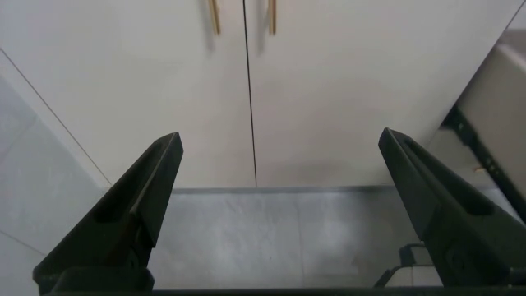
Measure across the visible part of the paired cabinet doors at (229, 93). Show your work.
True size ≈ 75.7 cm
Opposite edges: (39, 93), (459, 93)
Apparent size = 459 - 39 = 420 px
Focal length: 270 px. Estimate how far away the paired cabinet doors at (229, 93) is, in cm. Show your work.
Distance = focal length * true size / apparent size = 270 * 75.7 / 420 = 48.7 cm
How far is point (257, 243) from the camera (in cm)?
72.4
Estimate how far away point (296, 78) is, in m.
0.45
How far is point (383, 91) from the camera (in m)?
0.48
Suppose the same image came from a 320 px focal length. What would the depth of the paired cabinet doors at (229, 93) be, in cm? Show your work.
Distance = focal length * true size / apparent size = 320 * 75.7 / 420 = 57.7 cm
